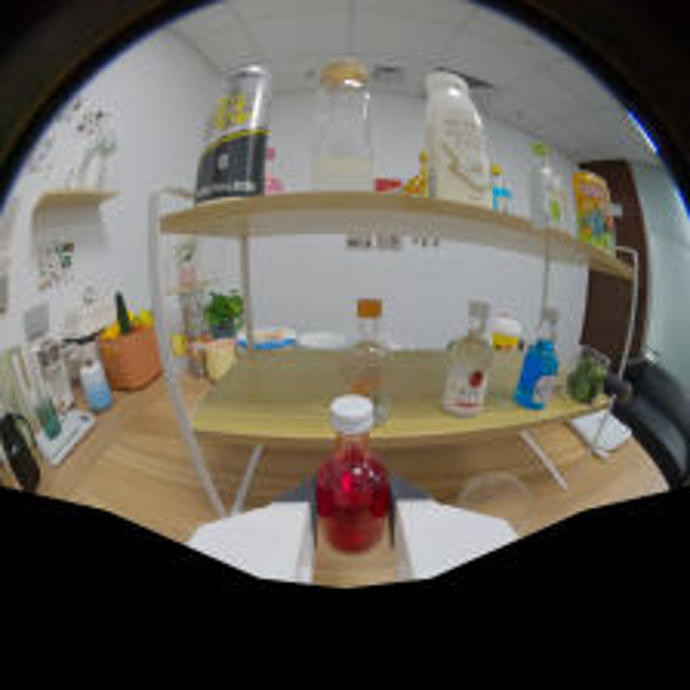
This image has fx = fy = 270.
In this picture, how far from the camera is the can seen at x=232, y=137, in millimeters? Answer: 131 mm
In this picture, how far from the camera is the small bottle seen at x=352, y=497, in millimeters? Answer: 98 mm
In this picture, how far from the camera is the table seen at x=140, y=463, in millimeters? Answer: 311 mm
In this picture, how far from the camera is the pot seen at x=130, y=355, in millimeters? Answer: 495 mm
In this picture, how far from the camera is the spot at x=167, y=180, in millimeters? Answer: 949 mm
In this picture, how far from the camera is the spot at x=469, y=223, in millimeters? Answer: 157 mm
